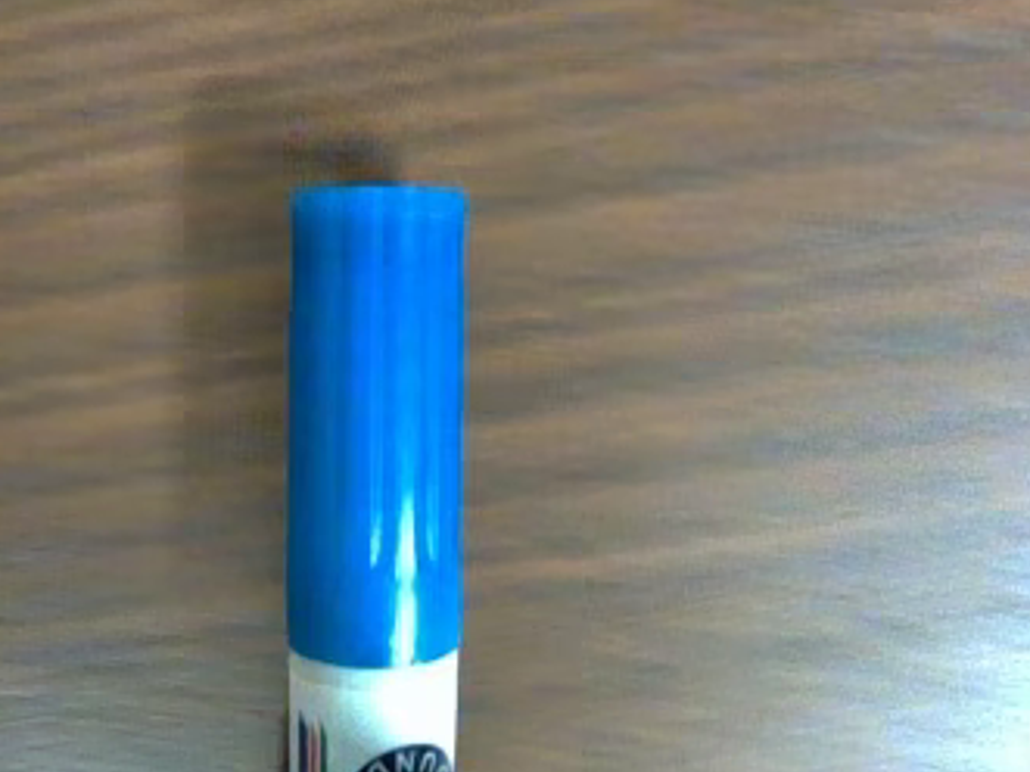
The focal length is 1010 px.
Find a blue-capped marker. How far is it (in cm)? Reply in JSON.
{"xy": [378, 235], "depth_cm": 8.2}
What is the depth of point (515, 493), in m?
0.097
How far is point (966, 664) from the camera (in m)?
0.097
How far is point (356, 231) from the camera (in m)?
0.082
